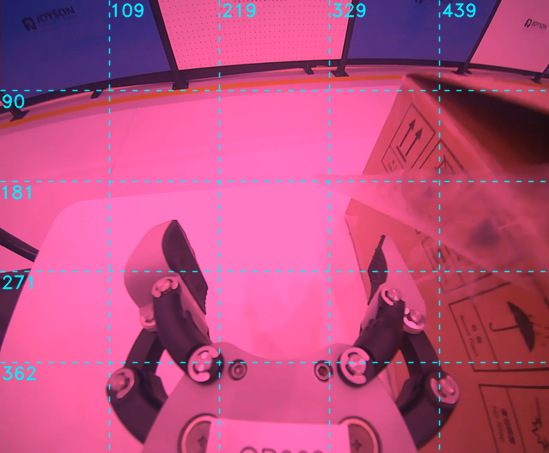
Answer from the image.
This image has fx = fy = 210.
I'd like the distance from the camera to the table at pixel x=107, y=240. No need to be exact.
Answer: 243 millimeters
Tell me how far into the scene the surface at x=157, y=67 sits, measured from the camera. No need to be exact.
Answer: 1569 millimeters
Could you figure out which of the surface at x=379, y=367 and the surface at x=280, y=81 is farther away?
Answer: the surface at x=280, y=81
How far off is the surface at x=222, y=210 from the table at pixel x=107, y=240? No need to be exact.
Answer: 145 millimeters
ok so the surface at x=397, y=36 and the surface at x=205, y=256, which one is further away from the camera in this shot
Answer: the surface at x=397, y=36
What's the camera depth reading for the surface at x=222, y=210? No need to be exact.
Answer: 268 millimeters
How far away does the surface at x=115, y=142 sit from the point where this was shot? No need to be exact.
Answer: 1302 millimeters
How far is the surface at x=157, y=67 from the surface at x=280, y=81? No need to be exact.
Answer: 1019 millimeters
